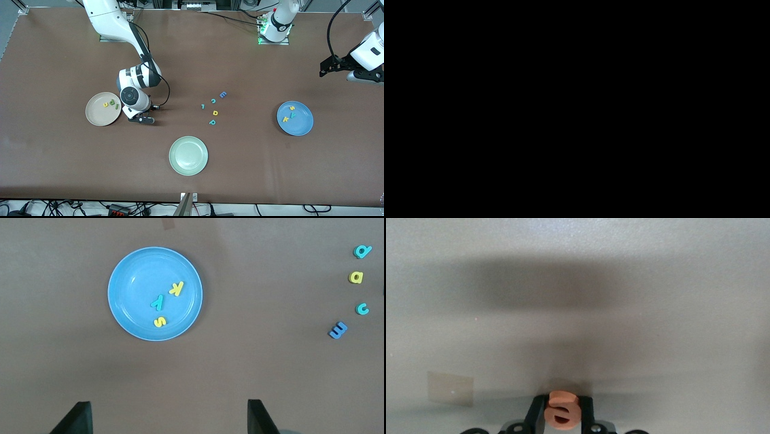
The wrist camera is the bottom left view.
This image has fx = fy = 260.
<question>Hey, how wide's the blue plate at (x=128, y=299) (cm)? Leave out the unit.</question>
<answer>19.9</answer>
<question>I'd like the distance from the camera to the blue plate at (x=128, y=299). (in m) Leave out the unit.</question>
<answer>0.571</answer>
